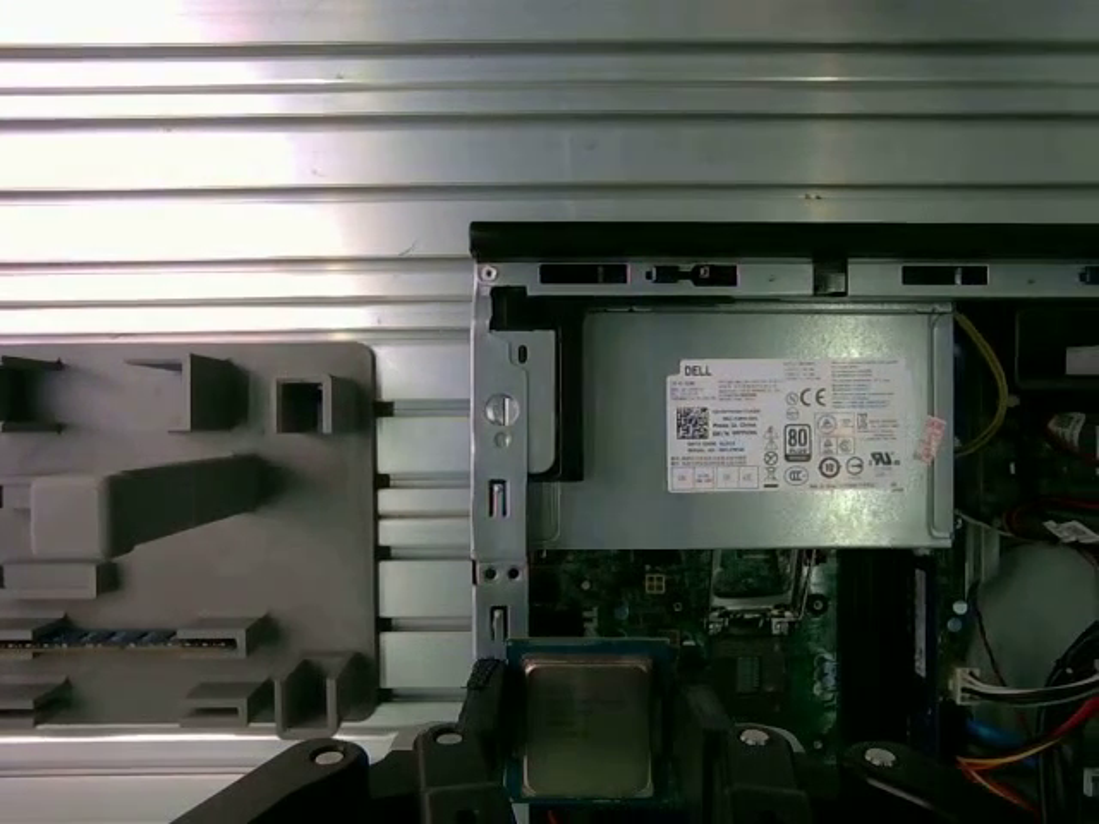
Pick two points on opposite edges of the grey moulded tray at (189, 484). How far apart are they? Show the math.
Real size ≈ 19.6 cm
Edge pixels: (188, 345), (188, 727)
Size in the image = 727 - 345 = 382 px
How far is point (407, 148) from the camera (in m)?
0.37
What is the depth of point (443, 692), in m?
0.38
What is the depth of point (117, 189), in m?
0.38
